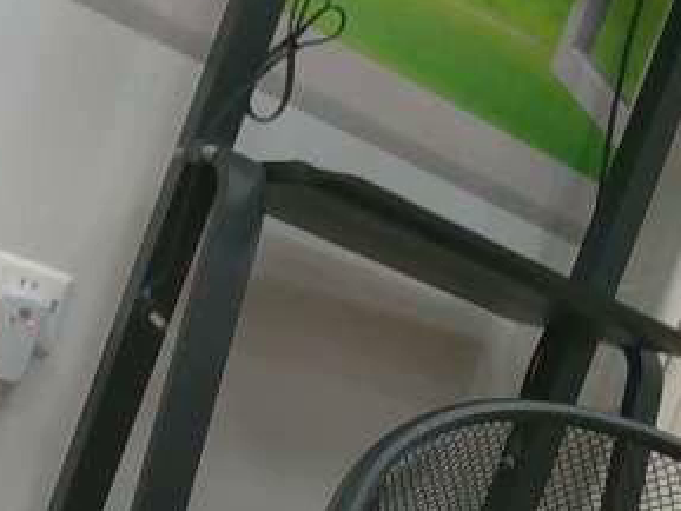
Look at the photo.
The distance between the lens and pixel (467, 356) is 1.197 meters.
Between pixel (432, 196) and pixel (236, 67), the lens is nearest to pixel (236, 67).
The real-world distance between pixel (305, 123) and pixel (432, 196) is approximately 0.187 meters.
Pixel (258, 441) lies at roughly 1.066 meters from the camera.
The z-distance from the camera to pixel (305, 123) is 1.062 meters.
